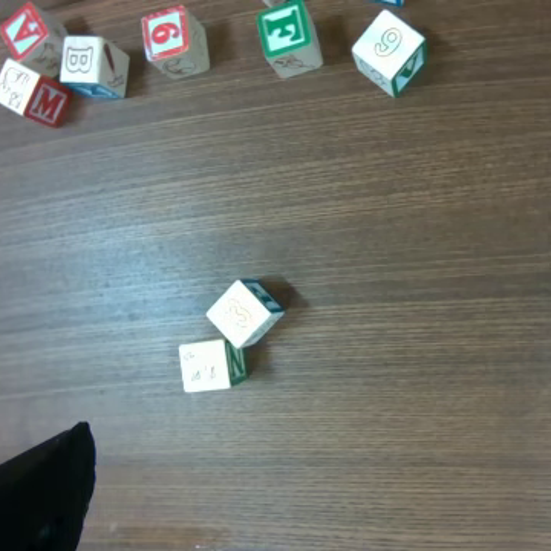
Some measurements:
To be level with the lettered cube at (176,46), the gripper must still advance 26.4 centimetres.
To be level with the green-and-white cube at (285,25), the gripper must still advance 25.4 centimetres.
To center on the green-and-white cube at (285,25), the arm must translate left.
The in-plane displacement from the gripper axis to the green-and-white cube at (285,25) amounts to 3.0 centimetres left and 8.4 centimetres up.
